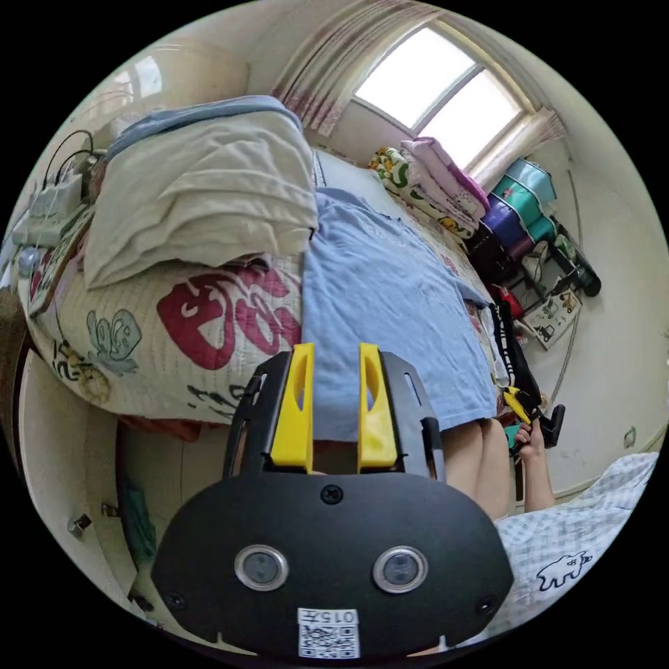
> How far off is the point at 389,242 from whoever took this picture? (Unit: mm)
~515 mm.
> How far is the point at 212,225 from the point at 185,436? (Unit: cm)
~41.6 cm.
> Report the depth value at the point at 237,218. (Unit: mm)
~126 mm.
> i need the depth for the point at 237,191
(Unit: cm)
~12.3 cm.
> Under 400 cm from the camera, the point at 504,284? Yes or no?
Yes.
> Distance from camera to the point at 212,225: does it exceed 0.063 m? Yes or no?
Yes.
